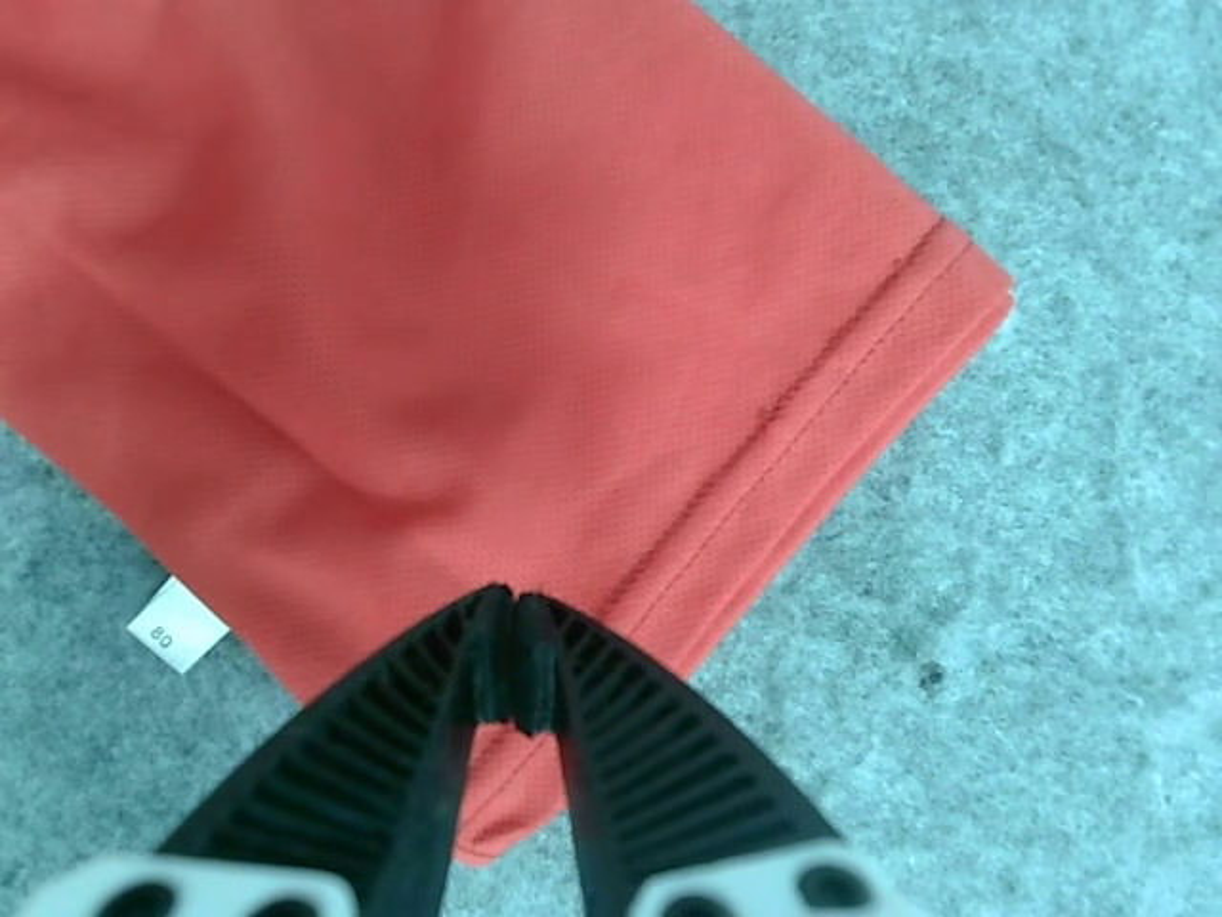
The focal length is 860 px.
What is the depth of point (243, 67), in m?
0.17
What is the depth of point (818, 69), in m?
0.18
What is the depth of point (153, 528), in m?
0.17
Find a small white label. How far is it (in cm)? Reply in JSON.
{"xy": [178, 623], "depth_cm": 17.1}
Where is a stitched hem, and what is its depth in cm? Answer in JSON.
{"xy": [841, 373], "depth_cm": 16.8}
